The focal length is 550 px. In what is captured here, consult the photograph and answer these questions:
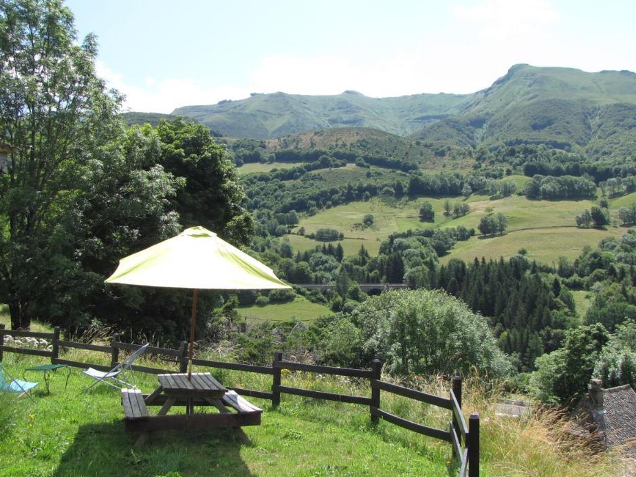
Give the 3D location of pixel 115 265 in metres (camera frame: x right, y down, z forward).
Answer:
(-6.99, 0.93, 18.87)

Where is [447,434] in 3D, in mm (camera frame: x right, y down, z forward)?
(1522, 2305, 6588)

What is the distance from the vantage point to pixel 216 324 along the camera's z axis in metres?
28.4

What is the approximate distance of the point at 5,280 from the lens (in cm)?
1579

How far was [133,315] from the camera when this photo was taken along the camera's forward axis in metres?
20.8

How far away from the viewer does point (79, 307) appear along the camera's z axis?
17422 mm

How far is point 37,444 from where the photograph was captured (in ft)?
18.9

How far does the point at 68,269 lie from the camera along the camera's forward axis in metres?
15.6

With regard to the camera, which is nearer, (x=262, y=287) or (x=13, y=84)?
(x=262, y=287)

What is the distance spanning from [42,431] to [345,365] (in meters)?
34.6

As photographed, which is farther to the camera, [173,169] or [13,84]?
[173,169]

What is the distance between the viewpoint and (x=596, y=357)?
29082 mm

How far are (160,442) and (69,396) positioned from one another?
265 centimetres

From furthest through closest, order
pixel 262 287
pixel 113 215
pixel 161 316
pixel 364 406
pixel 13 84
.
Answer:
1. pixel 161 316
2. pixel 113 215
3. pixel 13 84
4. pixel 364 406
5. pixel 262 287

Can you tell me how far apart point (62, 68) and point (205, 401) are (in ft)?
41.0

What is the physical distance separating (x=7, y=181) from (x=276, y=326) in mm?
47087

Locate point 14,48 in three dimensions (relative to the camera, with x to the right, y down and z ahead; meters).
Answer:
(-8.47, -5.31, 15.06)

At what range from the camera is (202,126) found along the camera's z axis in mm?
25160

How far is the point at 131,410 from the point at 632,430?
2248 cm

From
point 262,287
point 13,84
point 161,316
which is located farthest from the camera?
point 161,316

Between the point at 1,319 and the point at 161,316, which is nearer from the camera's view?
the point at 1,319

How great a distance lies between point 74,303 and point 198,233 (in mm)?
11592

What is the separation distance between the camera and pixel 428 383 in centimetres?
957
